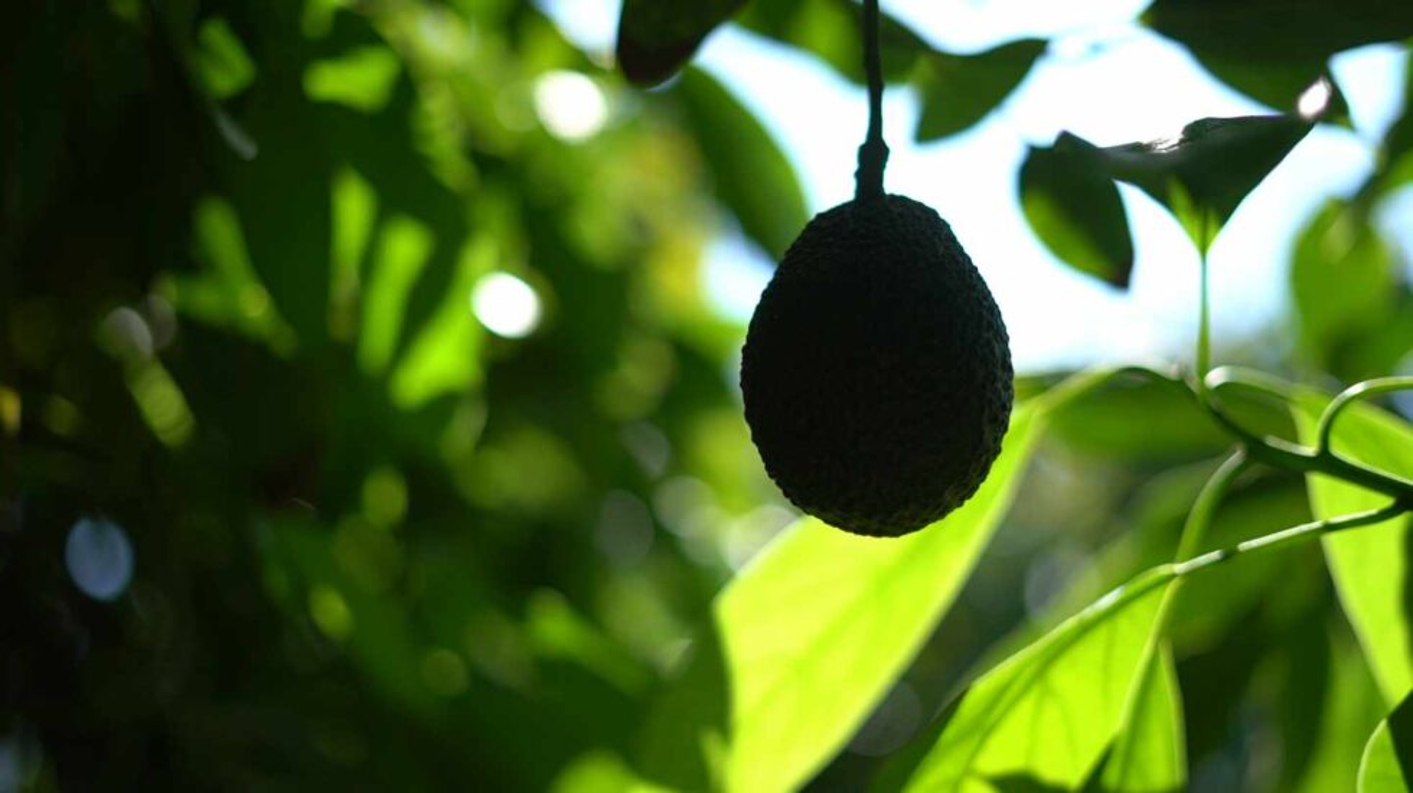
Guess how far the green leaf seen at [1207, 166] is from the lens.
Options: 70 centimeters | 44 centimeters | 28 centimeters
70 centimeters
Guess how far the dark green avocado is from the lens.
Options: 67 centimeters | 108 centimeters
67 centimeters
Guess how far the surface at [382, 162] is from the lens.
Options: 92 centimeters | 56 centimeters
92 centimeters
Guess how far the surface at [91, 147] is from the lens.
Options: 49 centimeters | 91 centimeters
91 centimeters
